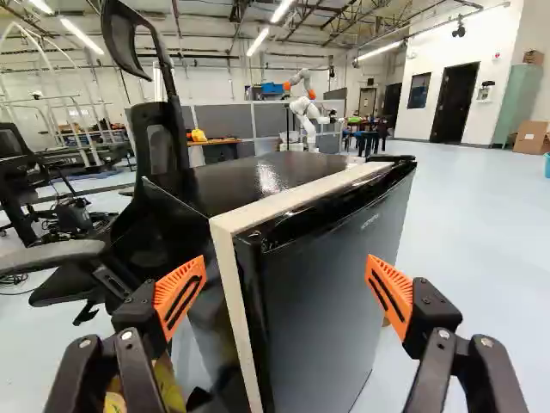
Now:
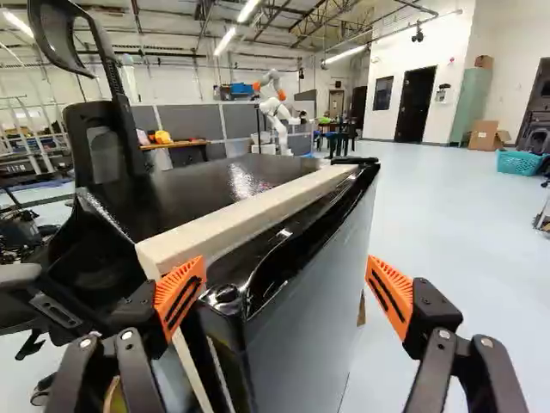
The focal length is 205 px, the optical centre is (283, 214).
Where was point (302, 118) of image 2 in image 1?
[331, 117]
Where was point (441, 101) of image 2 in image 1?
[484, 99]
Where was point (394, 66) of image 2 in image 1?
[432, 62]
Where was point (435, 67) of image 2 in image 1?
[478, 63]
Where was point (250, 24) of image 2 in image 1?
[283, 24]
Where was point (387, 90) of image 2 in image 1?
[423, 88]
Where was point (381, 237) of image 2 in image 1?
[410, 241]
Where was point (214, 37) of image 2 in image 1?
[247, 38]
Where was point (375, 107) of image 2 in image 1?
[409, 106]
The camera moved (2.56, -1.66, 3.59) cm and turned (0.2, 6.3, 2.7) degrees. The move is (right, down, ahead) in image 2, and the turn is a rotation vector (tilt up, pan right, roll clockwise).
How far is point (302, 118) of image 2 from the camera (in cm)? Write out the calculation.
In image 1: (331, 117)
Lens distortion: small
With the camera's turn undone = (331, 117) rotated by (-0.2, -6.3, -2.7) degrees = (303, 118)
Shift in x = 303 − 302 = 1 px, too small to triangulate
Depth ≈ 282.2 cm
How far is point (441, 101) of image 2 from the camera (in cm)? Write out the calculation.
In image 1: (484, 99)
Lens distortion: too large to triangulate
Depth ≈ 531.3 cm
